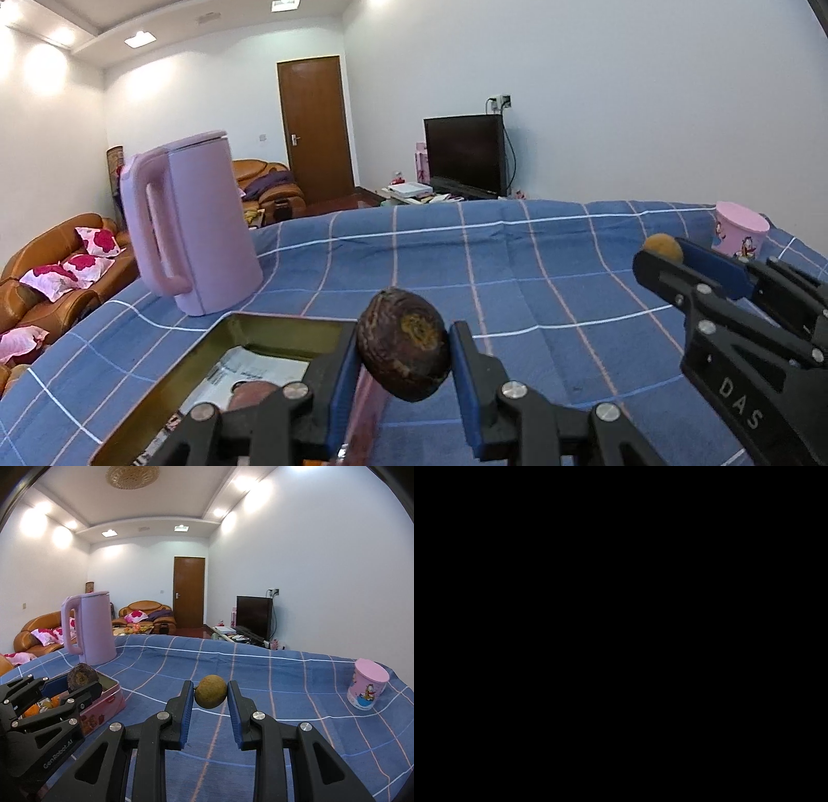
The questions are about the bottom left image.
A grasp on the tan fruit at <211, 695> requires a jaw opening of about 2.2 cm.
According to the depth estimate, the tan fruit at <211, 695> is 10.9 cm from the camera.
